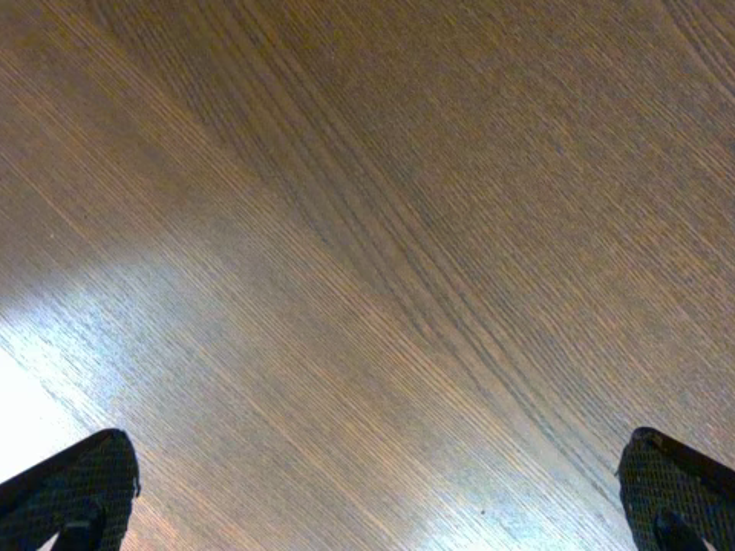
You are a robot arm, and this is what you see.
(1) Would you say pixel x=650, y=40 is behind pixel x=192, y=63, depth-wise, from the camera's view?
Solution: Nope.
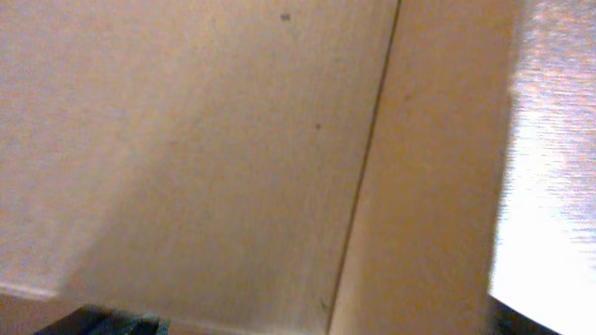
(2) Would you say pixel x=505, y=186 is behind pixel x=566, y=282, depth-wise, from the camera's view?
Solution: Nope.
